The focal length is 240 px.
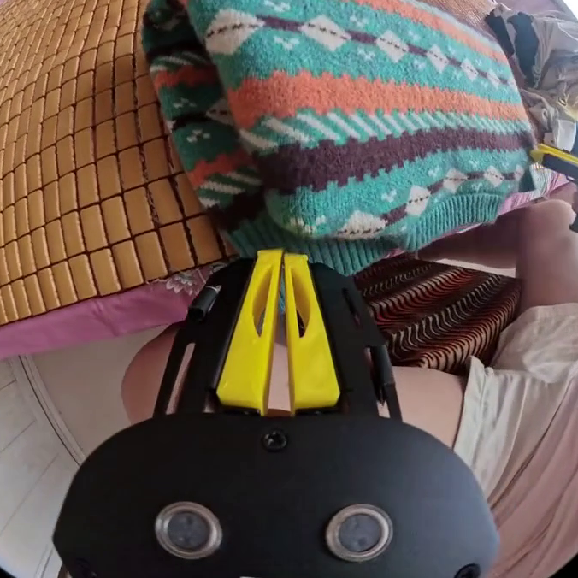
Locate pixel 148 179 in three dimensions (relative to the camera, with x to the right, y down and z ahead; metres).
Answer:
(-0.126, -0.094, 0.178)

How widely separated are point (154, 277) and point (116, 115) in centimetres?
16.9

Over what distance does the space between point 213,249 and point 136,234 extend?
7.3 cm

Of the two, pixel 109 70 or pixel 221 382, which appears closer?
pixel 221 382

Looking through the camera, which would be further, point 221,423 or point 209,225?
point 209,225

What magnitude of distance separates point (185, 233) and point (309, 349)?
6.46 inches

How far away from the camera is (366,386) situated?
0.069 m

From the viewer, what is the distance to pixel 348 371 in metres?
0.072

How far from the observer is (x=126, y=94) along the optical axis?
15.6 centimetres

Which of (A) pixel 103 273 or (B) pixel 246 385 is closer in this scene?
(B) pixel 246 385

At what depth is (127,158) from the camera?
17.0 cm

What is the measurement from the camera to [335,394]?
0.222 ft

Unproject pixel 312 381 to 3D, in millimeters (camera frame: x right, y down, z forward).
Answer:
(7, 28, 71)

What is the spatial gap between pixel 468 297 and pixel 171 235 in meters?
0.457

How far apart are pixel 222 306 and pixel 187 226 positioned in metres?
0.138

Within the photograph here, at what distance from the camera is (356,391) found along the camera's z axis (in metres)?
0.068

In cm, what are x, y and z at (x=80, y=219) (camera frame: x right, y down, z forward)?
(-19.6, -5.8, 16.9)

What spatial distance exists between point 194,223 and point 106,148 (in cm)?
12.2

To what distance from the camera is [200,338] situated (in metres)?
0.079

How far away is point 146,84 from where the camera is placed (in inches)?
6.24

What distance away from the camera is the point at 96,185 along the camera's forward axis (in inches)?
6.61
